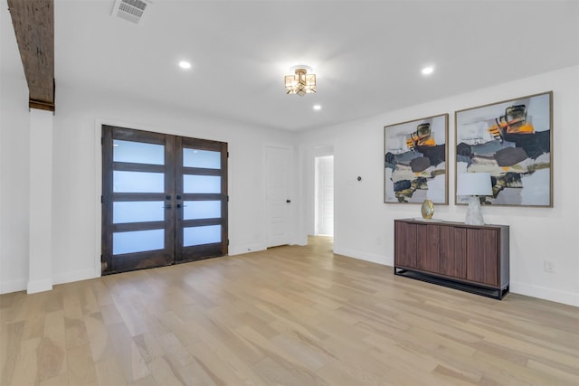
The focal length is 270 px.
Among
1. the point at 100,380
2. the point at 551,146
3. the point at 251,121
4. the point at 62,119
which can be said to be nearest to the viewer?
the point at 100,380

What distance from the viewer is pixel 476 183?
3.19 m

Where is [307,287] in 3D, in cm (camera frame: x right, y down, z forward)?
(22, 119, 337)

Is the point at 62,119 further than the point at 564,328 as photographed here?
Yes

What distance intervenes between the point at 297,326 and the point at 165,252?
292 centimetres

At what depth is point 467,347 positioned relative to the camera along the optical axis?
205 centimetres

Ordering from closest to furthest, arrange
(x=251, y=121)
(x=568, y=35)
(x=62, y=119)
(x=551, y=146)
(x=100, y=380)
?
(x=100, y=380), (x=568, y=35), (x=551, y=146), (x=62, y=119), (x=251, y=121)

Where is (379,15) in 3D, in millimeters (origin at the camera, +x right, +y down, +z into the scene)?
(706, -1391, 2105)

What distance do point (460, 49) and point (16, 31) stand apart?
3643mm

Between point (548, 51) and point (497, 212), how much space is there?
181cm

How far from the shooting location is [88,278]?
3.69 meters

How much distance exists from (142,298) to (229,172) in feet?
9.02

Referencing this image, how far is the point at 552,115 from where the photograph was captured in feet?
9.82

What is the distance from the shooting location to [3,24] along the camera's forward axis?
2.24 m

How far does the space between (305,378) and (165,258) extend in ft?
11.2

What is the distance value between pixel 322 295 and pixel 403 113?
3128mm

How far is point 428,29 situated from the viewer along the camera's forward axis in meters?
2.27

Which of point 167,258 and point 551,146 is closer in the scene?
point 551,146

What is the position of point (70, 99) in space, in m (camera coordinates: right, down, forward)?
(-2.97, -1.26, 3.63)

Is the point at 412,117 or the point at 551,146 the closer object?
the point at 551,146

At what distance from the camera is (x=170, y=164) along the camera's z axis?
4.46 metres

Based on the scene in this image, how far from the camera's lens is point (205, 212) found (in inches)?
193

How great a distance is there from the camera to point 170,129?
14.7 ft
